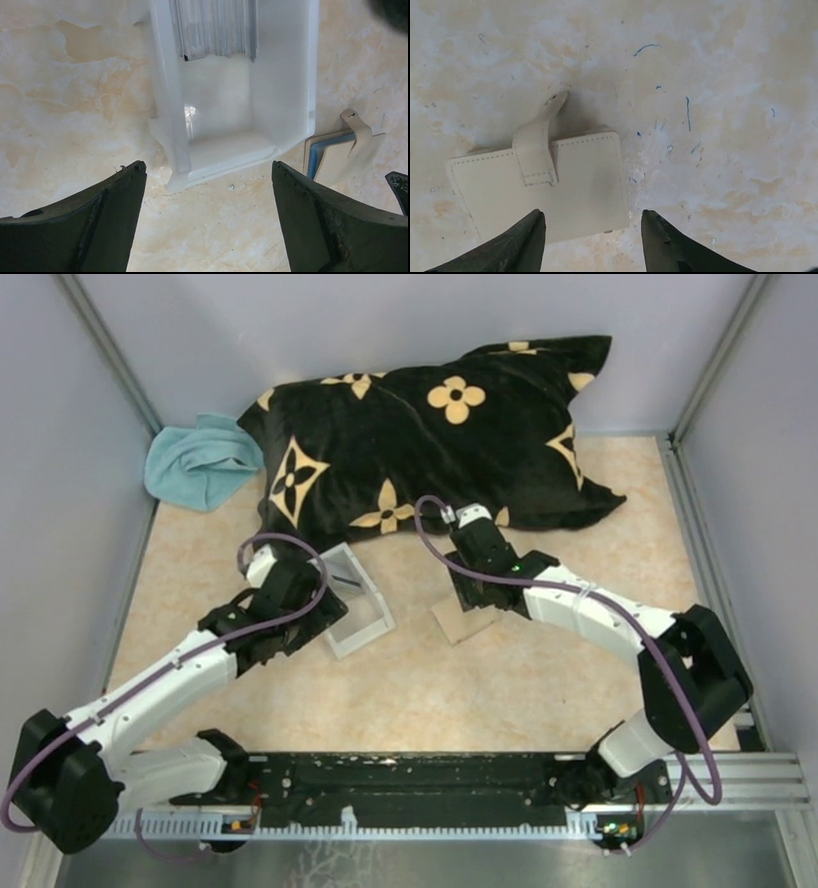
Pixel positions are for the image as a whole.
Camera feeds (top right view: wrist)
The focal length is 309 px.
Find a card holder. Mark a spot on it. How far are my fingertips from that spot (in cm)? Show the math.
Where the fingertips would meet: pixel (594, 214), depth ≈ 14.9 cm
Card holder: pixel (543, 184), depth ≈ 19.2 cm
Forward = object depth − fingertip depth = 19.2 − 14.9 = 4.3 cm
Right of the fingertips ≈ -3.3 cm
Down from the fingertips ≈ -1.3 cm
Straight-line distance = √(forward² + right² + down²) = √(4.3² + (-3.3)² + (-1.3)²) = 5.6 cm
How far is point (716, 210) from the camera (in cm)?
24.1
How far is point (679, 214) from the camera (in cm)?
23.9
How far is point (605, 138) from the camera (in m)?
0.183
